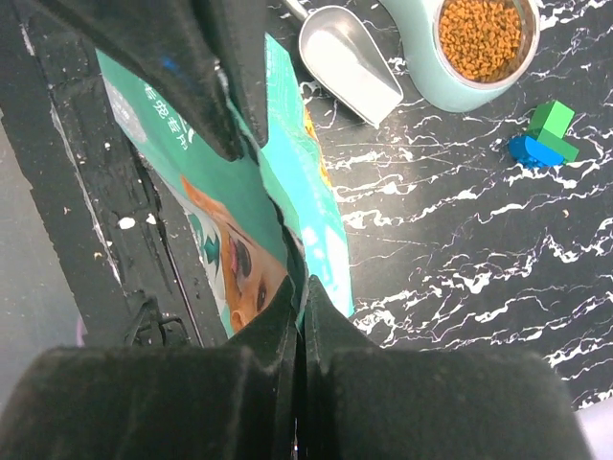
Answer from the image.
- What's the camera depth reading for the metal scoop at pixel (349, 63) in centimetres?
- 44.4cm
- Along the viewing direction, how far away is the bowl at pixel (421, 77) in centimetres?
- 45.7cm
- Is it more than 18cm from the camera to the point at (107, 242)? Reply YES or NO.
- YES
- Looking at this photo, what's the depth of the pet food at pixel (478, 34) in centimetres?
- 44.2cm
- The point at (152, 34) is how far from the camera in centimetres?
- 6.4cm
